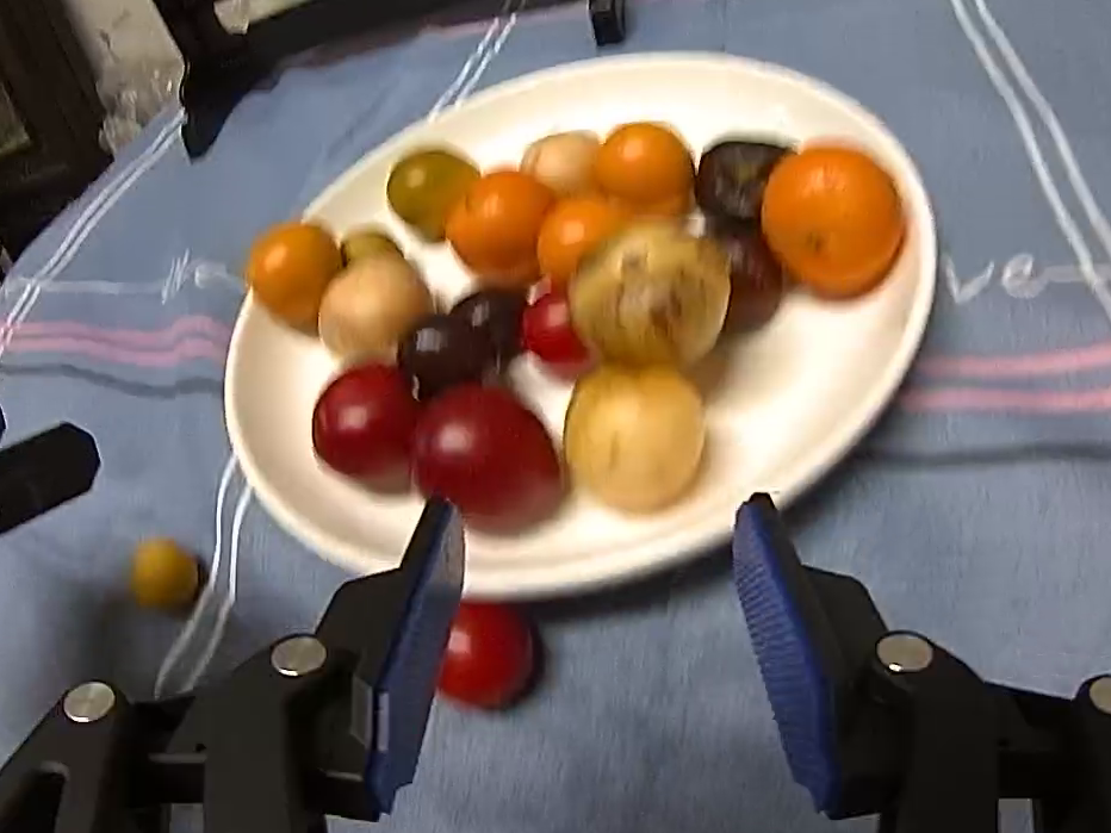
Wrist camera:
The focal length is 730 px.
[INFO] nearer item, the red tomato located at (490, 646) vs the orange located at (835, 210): red tomato
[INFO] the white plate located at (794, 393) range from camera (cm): 21.3
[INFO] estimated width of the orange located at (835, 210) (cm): 4.8
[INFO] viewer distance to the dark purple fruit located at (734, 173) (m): 0.257
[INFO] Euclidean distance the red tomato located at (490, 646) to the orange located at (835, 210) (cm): 15.4
